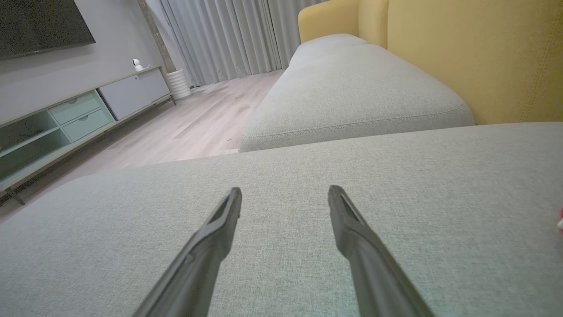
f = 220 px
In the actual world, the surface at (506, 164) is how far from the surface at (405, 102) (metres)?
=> About 0.295 metres.
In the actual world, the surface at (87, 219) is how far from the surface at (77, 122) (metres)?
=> About 2.047 metres.
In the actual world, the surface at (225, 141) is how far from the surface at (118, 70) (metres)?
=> About 1.949 metres.
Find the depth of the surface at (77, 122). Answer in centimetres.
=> About 171.0 centimetres.
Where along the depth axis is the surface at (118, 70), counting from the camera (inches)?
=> About 92.2 inches.
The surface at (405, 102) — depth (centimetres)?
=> About 46.9 centimetres.
